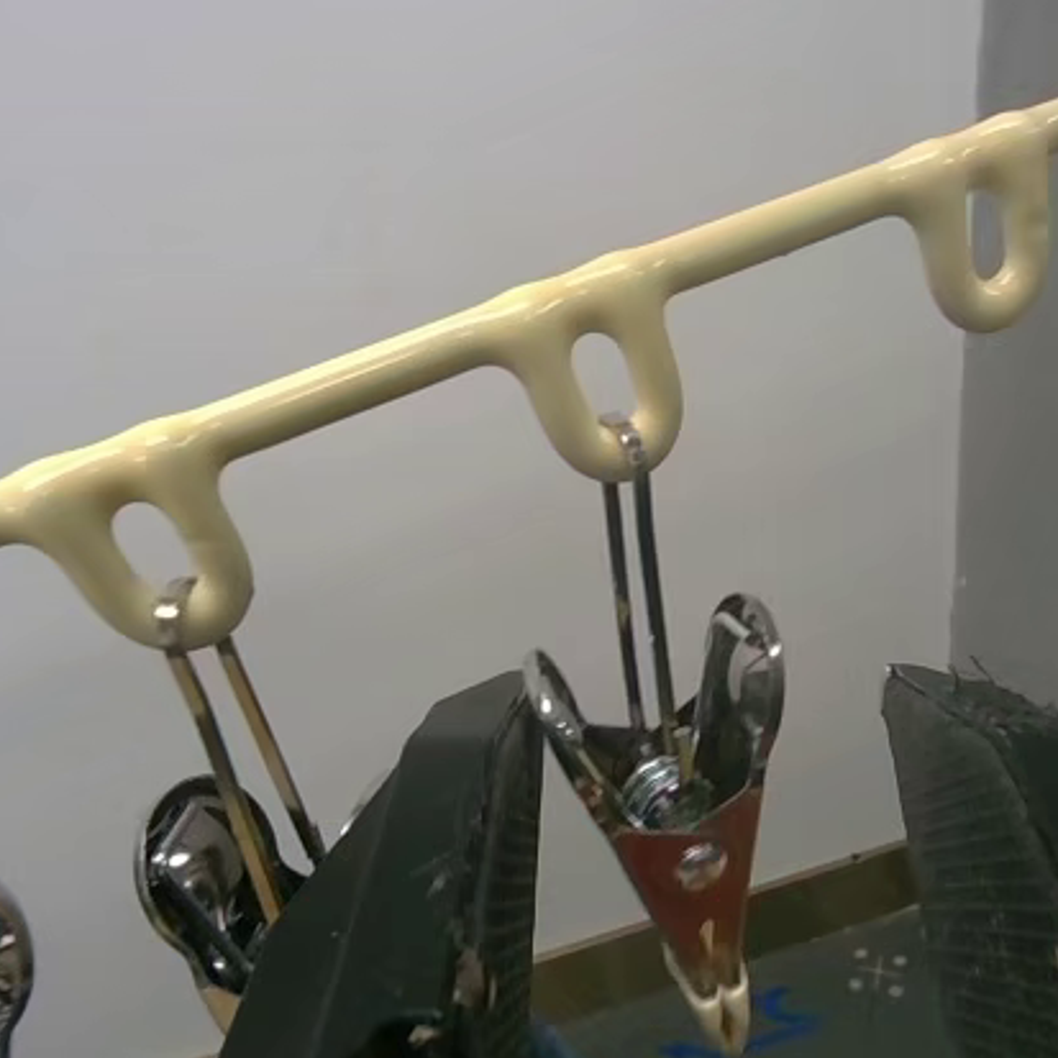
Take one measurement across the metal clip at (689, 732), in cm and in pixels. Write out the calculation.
Actual size ~ 2.6 cm
Opposite edges: (577, 792), (783, 683)
Size in pixels = sqrt((783 - 577)**2 + (792 - 683)**2) = 233 px
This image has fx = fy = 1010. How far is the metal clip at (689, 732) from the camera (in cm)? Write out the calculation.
Distance = focal length * actual size / size in pixels = 1010 * 2.6 / 233 = 11.3 cm
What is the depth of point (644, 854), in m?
0.114
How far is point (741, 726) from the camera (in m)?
0.110
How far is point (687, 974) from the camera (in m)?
0.122
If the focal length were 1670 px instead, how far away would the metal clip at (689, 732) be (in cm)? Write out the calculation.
Distance = focal length * actual size / size in pixels = 1670 * 2.6 / 233 = 18.6 cm
